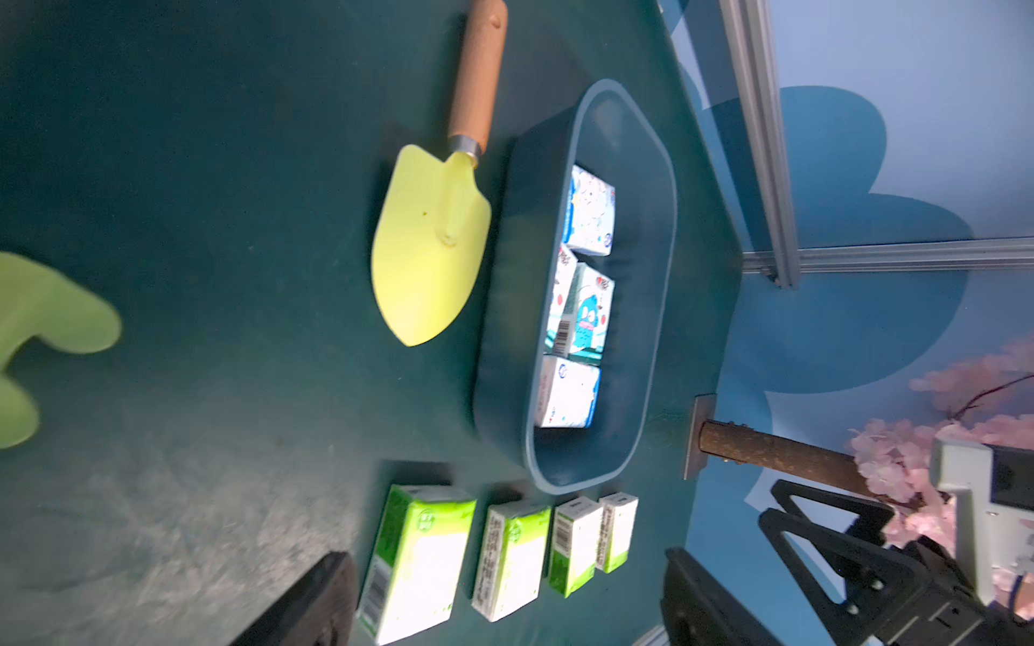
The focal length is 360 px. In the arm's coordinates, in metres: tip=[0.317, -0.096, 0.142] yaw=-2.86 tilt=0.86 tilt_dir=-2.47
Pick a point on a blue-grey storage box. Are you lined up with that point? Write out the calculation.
Blue-grey storage box: pixel (503, 336)
Going straight down, the gripper lands at: (321, 420)
Offset right in the picture ≈ 0.099 m
Offset up in the picture ≈ 0.032 m
Picture right, in the arm's axes = (cos(yaw), sin(yaw)) = (cos(-2.86), sin(-2.86)) = (-0.961, -0.278)
Picture up, in the arm's axes = (-sin(yaw), cos(yaw)) = (0.278, -0.961)
Move = offset right × picture right + offset up × picture up = 0.099 × (-0.961, -0.278) + 0.032 × (0.278, -0.961) = (-0.086, -0.058) m
Target = tip + move = (0.317, -0.096) + (-0.086, -0.058) = (0.231, -0.154) m
Distance to move = √((-0.086)² + (-0.058)²) = 0.104 m
Lined up (within 0.02 m)? 0.104 ≥ 0.02, so no
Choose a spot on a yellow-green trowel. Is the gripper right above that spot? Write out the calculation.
Yellow-green trowel: pixel (430, 240)
Going straight down, the gripper lands at: (321, 420)
Offset right in the picture ≈ 0.061 m
Offset up in the picture ≈ 0.085 m
Picture right, in the arm's axes = (cos(yaw), sin(yaw)) = (cos(-2.86), sin(-2.86)) = (-0.961, -0.278)
Picture up, in the arm's axes = (-sin(yaw), cos(yaw)) = (0.278, -0.961)
Move = offset right × picture right + offset up × picture up = 0.061 × (-0.961, -0.278) + 0.085 × (0.278, -0.961) = (-0.035, -0.099) m
Target = tip + move = (0.317, -0.096) + (-0.035, -0.099) = (0.282, -0.195) m
Distance to move = √((-0.035)² + (-0.099)²) = 0.105 m
Lined up (within 0.02 m)? 0.105 ≥ 0.02, so no
